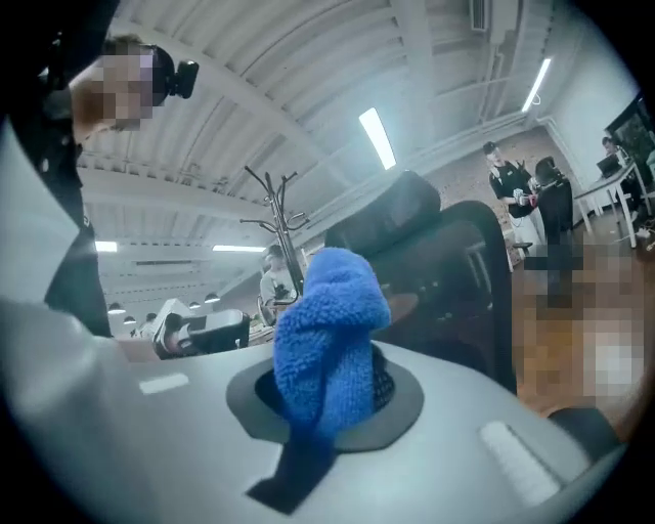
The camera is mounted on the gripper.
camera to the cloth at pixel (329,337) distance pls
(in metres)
0.064 metres.
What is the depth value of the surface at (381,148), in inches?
59.1 inches.
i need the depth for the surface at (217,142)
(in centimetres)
129.1 centimetres.
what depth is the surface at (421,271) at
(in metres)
0.305 metres.
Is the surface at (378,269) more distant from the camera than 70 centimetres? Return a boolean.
False
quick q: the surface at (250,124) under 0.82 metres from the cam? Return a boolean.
False
